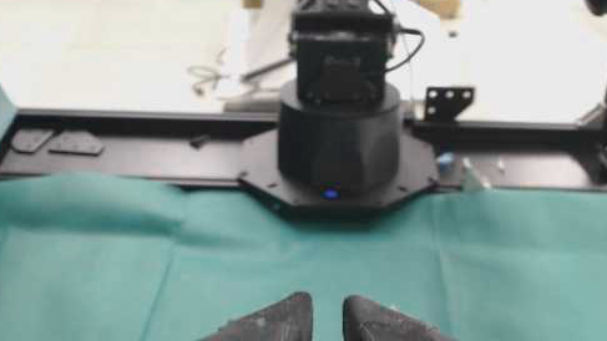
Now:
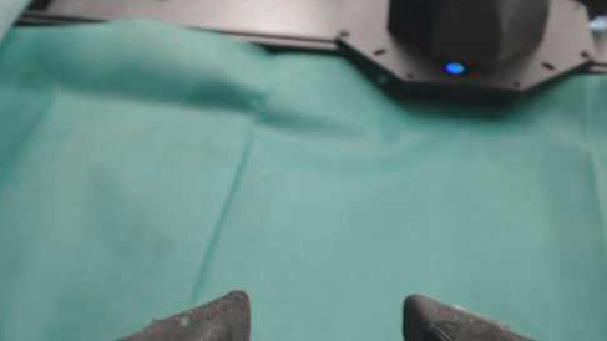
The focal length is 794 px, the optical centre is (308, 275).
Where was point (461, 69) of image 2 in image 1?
[335, 193]
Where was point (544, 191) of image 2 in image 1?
[402, 279]
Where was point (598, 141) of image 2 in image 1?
[444, 241]
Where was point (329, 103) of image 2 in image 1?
[234, 226]
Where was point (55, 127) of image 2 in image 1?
[11, 256]
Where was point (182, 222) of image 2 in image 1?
[120, 318]
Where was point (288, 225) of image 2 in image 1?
[205, 315]
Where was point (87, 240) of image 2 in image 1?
[44, 336]
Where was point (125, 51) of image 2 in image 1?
[66, 195]
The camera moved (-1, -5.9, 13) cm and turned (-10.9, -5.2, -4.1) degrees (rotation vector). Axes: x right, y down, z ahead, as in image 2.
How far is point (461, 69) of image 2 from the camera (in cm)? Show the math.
Same point in image 1: (335, 193)
Lens distortion: small
With the camera's turn undone = (335, 193) rotated by (10.9, 5.2, 4.1) degrees = (422, 39)
Disparity in x = 422 - 461 = -39 px
Pixels from centre = 422 - 308 = 114 px
Depth = (focal length · move right - pixels from centre · move ahead) / disparity = (794 · (-1) - 114 · 13) / (-39) = (-794 - 1482) / (-39) = -2276 / (-39) = 58.4 cm
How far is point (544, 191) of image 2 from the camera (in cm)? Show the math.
Same point in image 1: (402, 279)
Lens distortion: small
With the camera's turn undone = (402, 279) rotated by (10.9, 5.2, 4.1) degrees = (483, 135)
Disparity in x = 483 - 544 = -61 px
Pixels from centre = 483 - 308 = 175 px
Depth = (focal length · move right - pixels from centre · move ahead) / disparity = (794 · (-1) - 175 · 13) / (-61) = (-794 - 2275) / (-61) = -3069 / (-61) = 50.3 cm
